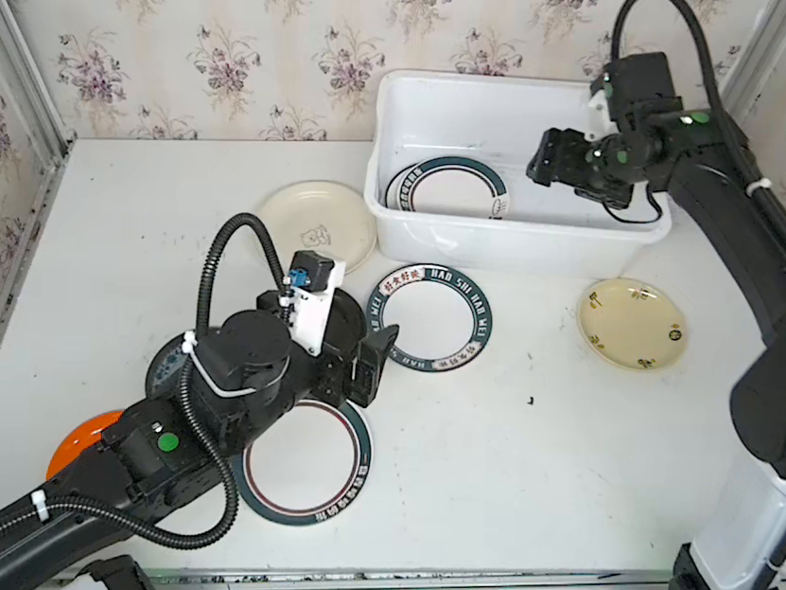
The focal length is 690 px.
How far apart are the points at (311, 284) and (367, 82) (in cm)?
66.5
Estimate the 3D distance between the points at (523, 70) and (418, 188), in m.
0.28
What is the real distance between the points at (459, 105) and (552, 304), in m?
0.36
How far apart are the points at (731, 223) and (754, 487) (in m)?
0.21
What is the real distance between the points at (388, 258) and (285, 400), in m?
0.47
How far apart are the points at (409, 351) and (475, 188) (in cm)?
32.4
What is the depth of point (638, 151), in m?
0.65
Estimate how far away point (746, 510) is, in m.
0.58
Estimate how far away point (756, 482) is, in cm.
55.3
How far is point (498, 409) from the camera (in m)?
0.93
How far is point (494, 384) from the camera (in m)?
0.94
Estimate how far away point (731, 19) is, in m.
1.11
